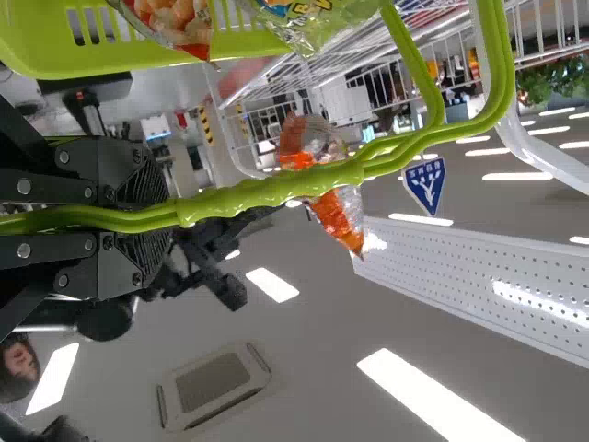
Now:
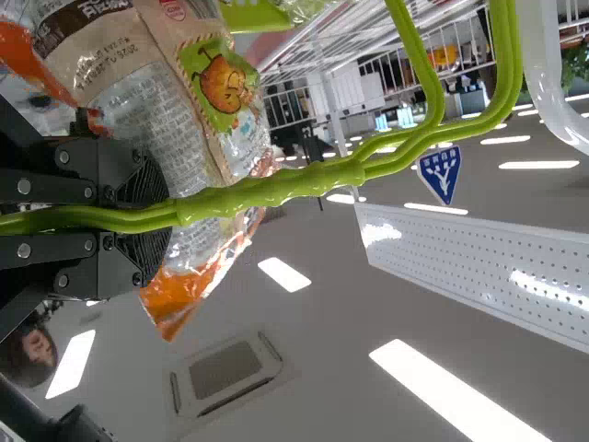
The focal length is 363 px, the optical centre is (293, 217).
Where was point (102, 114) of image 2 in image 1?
moved
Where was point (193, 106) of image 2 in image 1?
moved
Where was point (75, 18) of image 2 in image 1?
moved
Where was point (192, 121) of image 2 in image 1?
moved
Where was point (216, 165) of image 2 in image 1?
moved
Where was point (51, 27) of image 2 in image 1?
moved
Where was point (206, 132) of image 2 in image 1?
moved
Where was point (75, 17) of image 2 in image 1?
moved
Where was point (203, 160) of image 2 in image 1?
moved
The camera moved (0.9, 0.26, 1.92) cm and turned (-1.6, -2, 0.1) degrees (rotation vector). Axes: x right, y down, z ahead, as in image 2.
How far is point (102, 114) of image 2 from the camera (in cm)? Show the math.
In image 1: it moved, so can't triangulate
Depth ≈ 17.5 cm
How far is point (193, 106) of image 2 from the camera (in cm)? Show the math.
In image 1: it moved, so can't triangulate
Depth ≈ 18.9 cm
